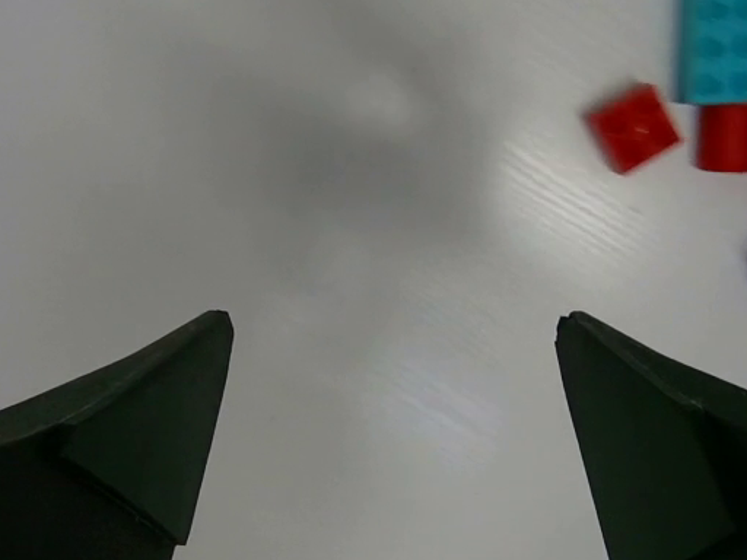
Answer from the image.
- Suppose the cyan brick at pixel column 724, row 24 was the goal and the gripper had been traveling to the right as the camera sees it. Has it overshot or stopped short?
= stopped short
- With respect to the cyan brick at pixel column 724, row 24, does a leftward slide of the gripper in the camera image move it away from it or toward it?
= away from it
